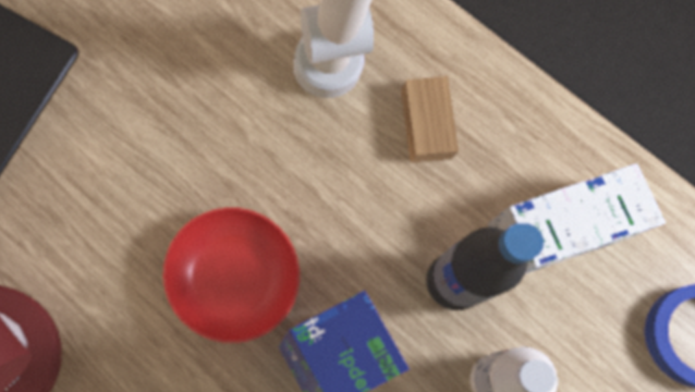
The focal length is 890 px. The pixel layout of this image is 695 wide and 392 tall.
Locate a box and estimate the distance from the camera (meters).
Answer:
(586, 215), 0.908 meters

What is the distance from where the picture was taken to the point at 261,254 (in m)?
0.938

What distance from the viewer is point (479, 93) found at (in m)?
1.012

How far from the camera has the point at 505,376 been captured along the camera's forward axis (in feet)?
2.782

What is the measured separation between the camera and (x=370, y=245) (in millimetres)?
959

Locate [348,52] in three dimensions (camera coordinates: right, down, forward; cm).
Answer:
(-0.1, -14.1, 89.4)

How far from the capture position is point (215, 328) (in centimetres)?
90.3

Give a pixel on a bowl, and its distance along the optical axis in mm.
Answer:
(231, 274), 931 mm

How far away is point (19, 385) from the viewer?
2.784 feet

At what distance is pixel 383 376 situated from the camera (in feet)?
2.376

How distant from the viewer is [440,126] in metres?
0.964
